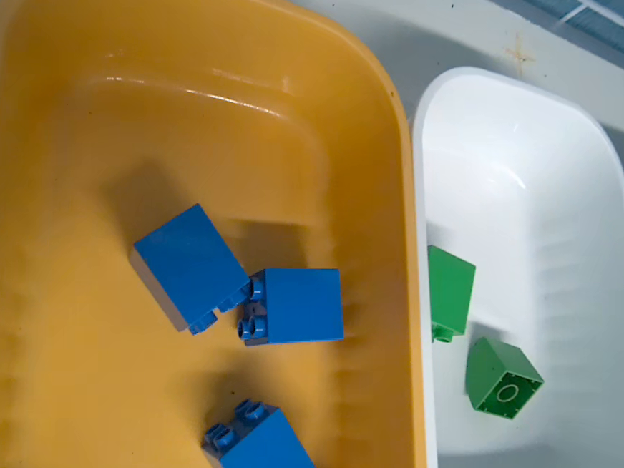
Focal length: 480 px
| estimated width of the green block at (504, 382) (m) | 0.042 |
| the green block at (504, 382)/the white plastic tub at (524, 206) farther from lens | white plastic tub |
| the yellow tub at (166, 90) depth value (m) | 0.236 |
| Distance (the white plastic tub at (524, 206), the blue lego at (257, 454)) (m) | 0.243 |
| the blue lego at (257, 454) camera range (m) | 0.200 |
